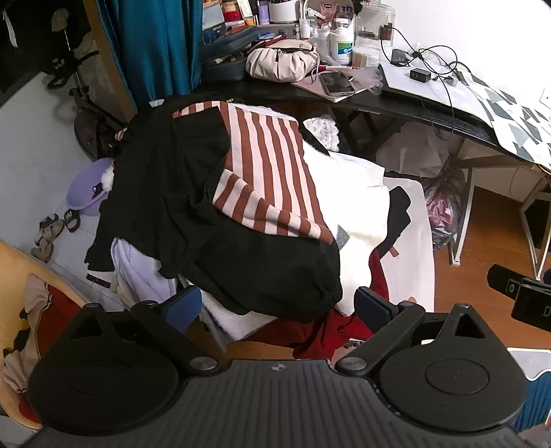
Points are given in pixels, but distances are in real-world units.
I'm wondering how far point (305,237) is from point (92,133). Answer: The real-world distance between point (92,133) and point (305,237) is approximately 177.9 cm.
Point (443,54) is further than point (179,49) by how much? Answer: The depth of point (443,54) minus the depth of point (179,49) comes out to 21.7 cm.
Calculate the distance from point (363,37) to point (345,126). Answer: From point (363,37) to point (345,126) it is 41.8 cm.
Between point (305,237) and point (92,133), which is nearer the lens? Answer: When point (92,133) and point (305,237) are compared by distance to the camera, the closer is point (305,237).
